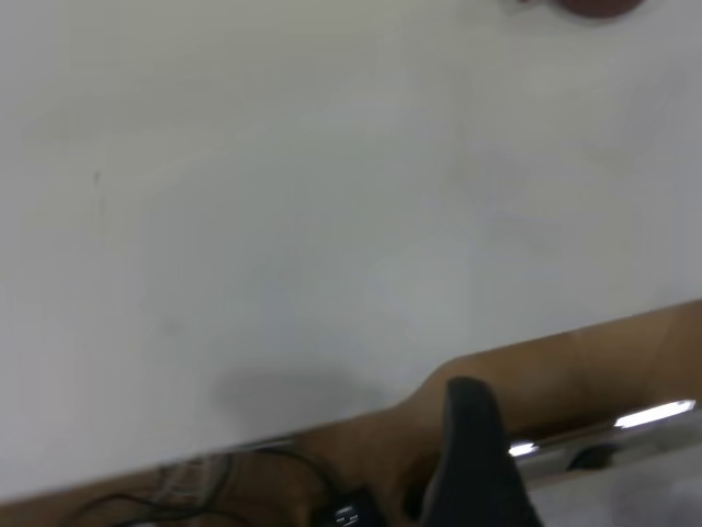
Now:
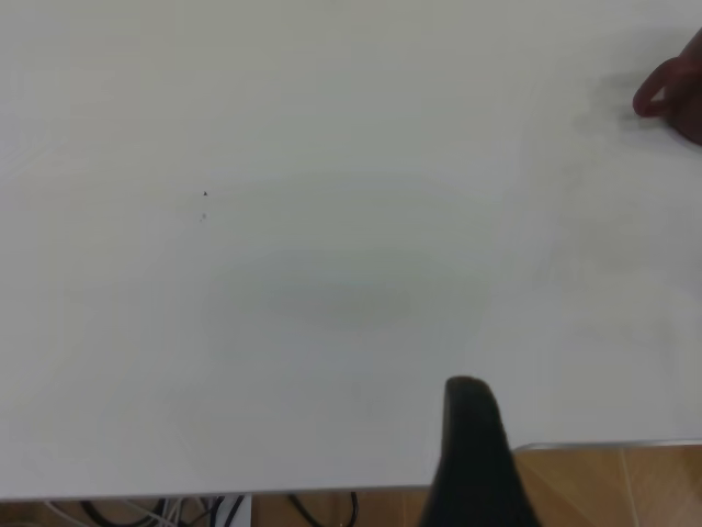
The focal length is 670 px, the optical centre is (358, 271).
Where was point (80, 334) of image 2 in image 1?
[20, 349]
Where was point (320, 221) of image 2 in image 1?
[221, 183]
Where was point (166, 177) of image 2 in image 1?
[49, 166]
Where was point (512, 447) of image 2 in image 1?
[439, 365]
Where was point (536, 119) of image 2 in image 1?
[417, 19]
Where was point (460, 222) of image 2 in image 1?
[359, 156]
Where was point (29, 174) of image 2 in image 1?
out of view
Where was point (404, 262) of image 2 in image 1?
[313, 211]
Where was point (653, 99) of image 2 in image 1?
out of view
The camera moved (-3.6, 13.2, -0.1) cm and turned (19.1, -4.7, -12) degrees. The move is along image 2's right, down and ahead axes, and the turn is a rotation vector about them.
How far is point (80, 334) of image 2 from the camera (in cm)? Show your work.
Same point in image 1: (20, 349)
Lens distortion: small
Without the rotation = (20, 349) rotated by (-19.1, 4.7, 12) degrees = (30, 511)
Disparity in y = 511 - 334 = 177 px
Pixels from centre = 511 - 271 = 240 px
Depth = (focal length * move down - pixels from centre * move ahead) / disparity = (670 * 13.2 - 240 * (-0.1)) / 177 = (8844 - (-24)) / 177 = 8868 / 177 = 50.1 cm
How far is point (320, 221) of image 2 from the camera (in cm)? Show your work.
Same point in image 1: (221, 183)
Lens distortion: small
Without the rotation = (221, 183) rotated by (-19.1, 4.7, 12) degrees = (275, 386)
Disparity in y = 386 - 221 = 165 px
Pixels from centre = 386 - 271 = 115 px
Depth = (focal length * move down - pixels from centre * move ahead) / disparity = (670 * 13.2 - 115 * (-0.1)) / 165 = (8844 - (-11.5)) / 165 = 8855.5 / 165 = 53.7 cm
